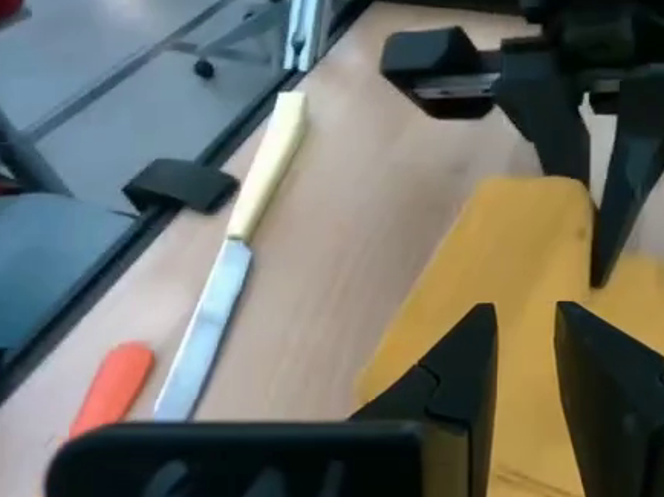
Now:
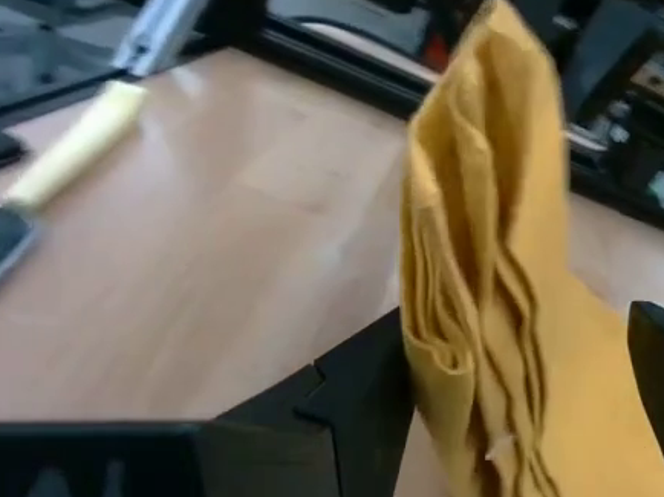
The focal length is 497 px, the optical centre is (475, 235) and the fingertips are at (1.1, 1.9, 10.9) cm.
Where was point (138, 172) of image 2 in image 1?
[315, 171]
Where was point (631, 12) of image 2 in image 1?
out of view
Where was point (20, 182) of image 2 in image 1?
[233, 218]
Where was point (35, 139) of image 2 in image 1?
[241, 170]
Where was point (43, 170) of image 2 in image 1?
[245, 202]
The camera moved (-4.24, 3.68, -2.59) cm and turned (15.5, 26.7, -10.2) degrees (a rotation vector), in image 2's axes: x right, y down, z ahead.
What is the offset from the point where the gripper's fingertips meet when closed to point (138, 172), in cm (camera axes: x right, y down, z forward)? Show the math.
In image 1: (315, 171)
Lens distortion: small
Corrected for the turn = (315, 171) rotated by (-15.5, -26.7, 10.2) degrees = (-4, 248)
Shift in x = -4 − 138 = -142 px
Pixels from centre = -4 − 475 = -479 px
Depth = (focal length × move right − pixels from centre × move ahead) ÷ shift = (497 × (-4.24) − (-479) × (-2.59)) ÷ (-142) = (-2107.28 − 1240.61) ÷ (-142) = -3347.89 ÷ (-142) = 23.6 cm
Right of the camera ≈ -16.2 cm
Down from the camera ≈ -3.1 cm
From the fingertips = (right, down, depth) − fingertips = (-16.2, -3.1, 23.6) − (1.1, 1.9, 10.9) = (-17.3, -5.0, 12.7) cm
Between the fingers? no
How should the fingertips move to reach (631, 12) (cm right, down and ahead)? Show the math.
In image 1: out of view, so can't triangulate
Depth by eye ≈ 17.9 cm
Right of the camera = (x − centre x) × depth ÷ focal length = (631 − 475) × 17.9 ÷ 497 = 5.6 cm
Down from the camera = (y − centre y) × depth ÷ focal length = (12 − 235) × 17.9 ÷ 497 = -8.0 cm
From the fingertips = (right, down, depth) − fingertips = (5.6, -8.0, 17.9) − (1.1, 1.9, 10.9) = (4.5, -9.9, 7.0) cm
Between the fingers? no
